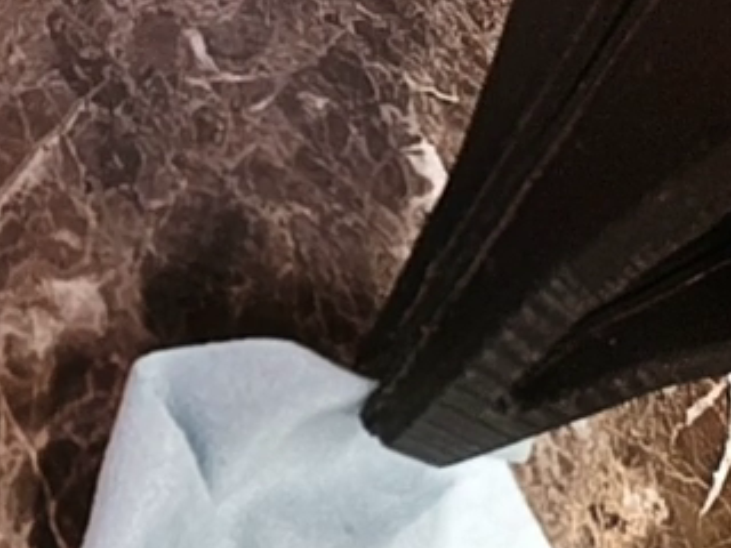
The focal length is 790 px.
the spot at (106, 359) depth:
10.8 centimetres.
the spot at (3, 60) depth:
12.2 centimetres.
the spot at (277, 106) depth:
15.1 centimetres.
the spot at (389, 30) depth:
18.2 centimetres.
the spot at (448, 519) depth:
12.3 centimetres.
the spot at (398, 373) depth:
9.3 centimetres.
